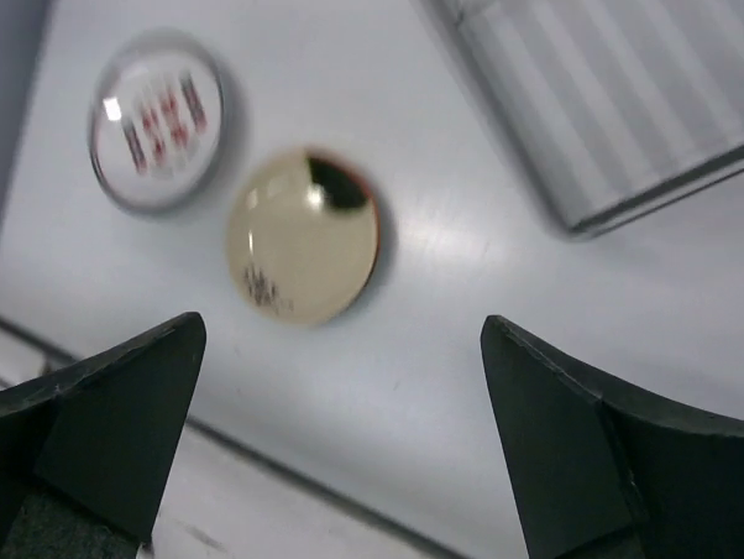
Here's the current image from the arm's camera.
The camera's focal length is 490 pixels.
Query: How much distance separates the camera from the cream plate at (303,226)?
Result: About 467 mm from the camera.
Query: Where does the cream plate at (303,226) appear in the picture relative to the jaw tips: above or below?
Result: The cream plate at (303,226) appears above the jaw tips in the picture.
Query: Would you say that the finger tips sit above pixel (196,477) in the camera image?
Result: Yes.
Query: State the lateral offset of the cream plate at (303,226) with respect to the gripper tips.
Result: 50 mm left, roughly.
